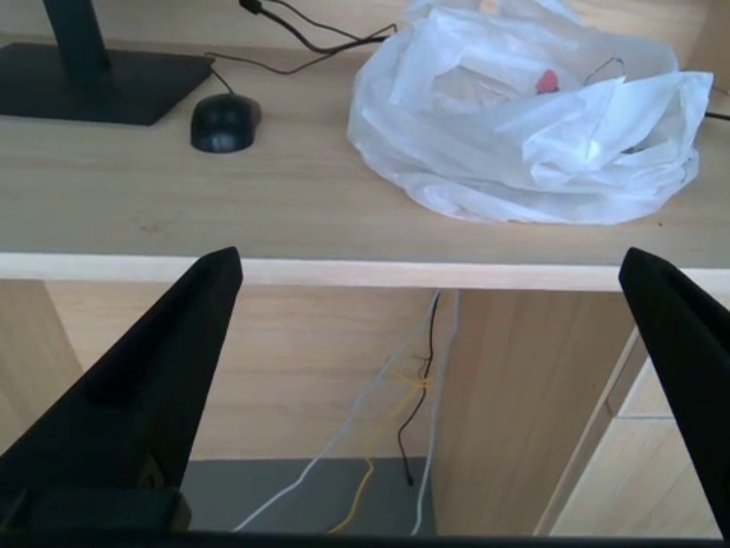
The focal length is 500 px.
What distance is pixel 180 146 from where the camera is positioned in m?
0.426

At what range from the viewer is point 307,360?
1.031 m

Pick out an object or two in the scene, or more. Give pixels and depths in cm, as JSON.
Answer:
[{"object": "bag", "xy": [528, 114], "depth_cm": 24.7}]

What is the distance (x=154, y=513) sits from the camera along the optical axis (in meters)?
0.066

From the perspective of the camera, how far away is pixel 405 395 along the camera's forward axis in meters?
1.068

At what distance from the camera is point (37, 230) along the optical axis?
315 mm

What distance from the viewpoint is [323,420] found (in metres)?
1.147

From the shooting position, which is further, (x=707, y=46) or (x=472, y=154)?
(x=707, y=46)

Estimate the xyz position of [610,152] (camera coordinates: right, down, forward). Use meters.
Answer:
(0.127, -0.062, 0.253)

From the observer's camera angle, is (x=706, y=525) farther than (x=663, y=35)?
No

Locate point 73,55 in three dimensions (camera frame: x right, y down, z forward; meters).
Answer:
(-0.290, -0.218, 0.523)

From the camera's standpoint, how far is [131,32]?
26.94 inches

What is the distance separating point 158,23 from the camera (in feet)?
2.227

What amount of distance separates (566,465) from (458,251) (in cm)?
29.1

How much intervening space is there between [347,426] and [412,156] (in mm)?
898

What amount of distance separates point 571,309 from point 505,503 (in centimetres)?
32.5

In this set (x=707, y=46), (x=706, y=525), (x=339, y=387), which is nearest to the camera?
(x=706, y=525)

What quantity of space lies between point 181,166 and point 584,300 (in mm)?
357
